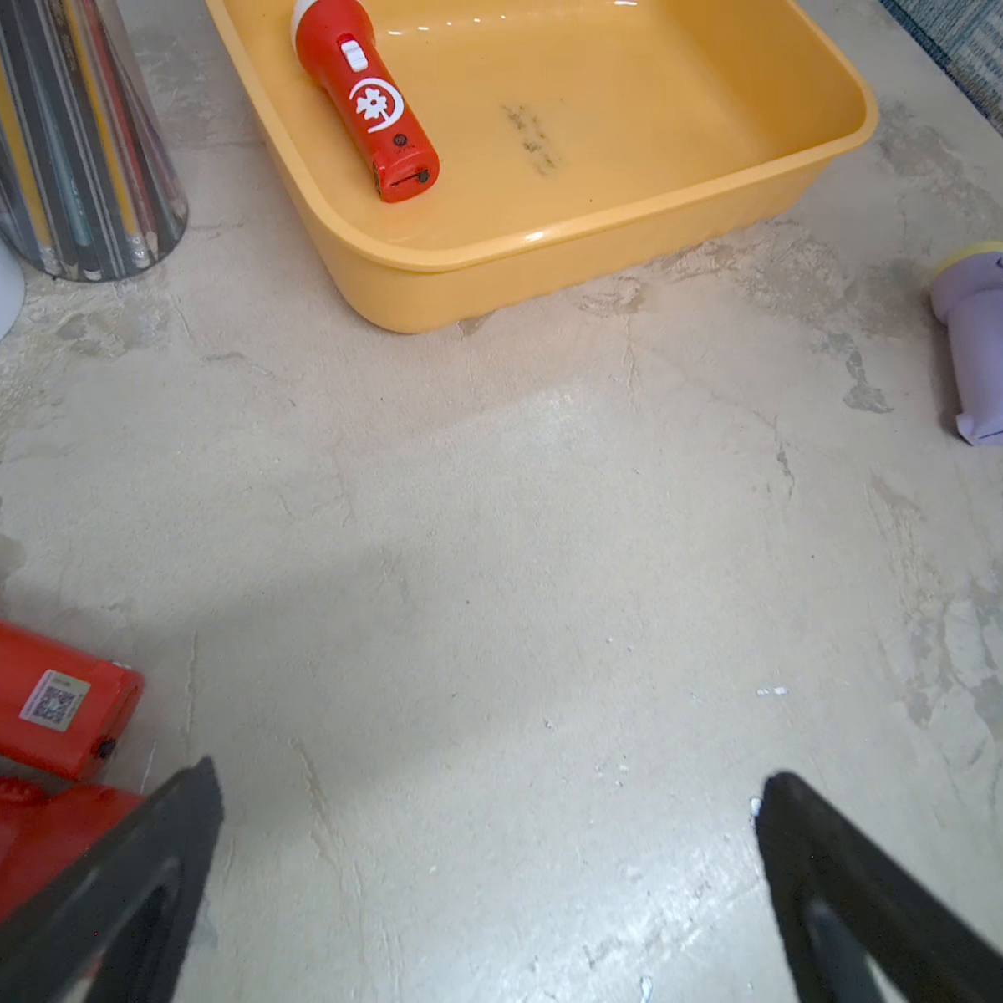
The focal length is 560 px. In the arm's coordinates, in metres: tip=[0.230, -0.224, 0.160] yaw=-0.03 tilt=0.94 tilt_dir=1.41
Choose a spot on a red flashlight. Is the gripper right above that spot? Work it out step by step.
Red flashlight: pixel (415, 172)
Spot straight below the gripper: (432, 792)
Offset right in the image ≈ -0.026 m
Offset up in the image ≈ 0.291 m
Image right, in the arm's axes = (cos(yaw), sin(yaw)) = (cos(-0.03), sin(-0.03)) = (1.000, -0.030)
Image up, in the arm's axes = (-sin(yaw), cos(yaw)) = (0.030, 1.000)
Move = offset right × image right + offset up × image up = -0.026 × (1.000, -0.030) + 0.291 × (0.030, 1.000) = (-0.017, 0.292) m
Goal = tip + move = (0.230, -0.224) + (-0.017, 0.292) = (0.213, 0.068) m
Length of the move = √((-0.017)² + 0.292²) = 0.292 m
Lined up (within 0.02 m)? 0.292 ≥ 0.02, so no
